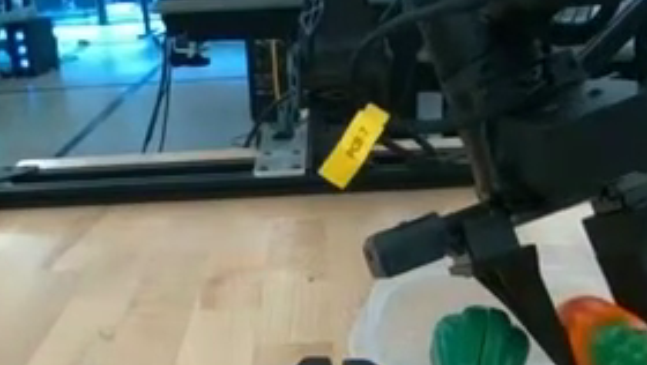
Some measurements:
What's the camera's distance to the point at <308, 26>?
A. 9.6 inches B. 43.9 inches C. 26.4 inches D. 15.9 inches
C.
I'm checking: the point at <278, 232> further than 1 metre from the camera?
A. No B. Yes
A.
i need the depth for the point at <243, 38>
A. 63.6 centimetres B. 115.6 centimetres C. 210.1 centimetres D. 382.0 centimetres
B.
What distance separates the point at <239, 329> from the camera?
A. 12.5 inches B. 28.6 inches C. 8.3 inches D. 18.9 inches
D.
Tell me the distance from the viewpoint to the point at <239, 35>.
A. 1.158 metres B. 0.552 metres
A.
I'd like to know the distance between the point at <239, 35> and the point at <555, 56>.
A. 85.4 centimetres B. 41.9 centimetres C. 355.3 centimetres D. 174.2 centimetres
A.
